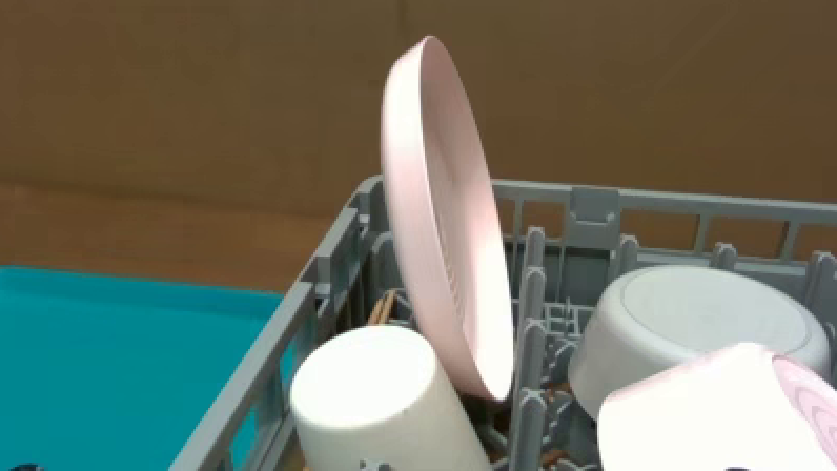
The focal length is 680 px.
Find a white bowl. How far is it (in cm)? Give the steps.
Location: (676, 310)
Edges: (580, 349), (803, 308)
Size in pixels = √((803 − 580)² + (349 − 308)²) = 227 px
True size ≈ 10.1 cm
Distance = focal length × true size ÷ size in pixels = 680 × 10.1 ÷ 227 = 30.3 cm
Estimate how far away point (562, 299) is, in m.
0.469
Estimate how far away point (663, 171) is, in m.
0.567
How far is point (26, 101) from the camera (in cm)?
70.2
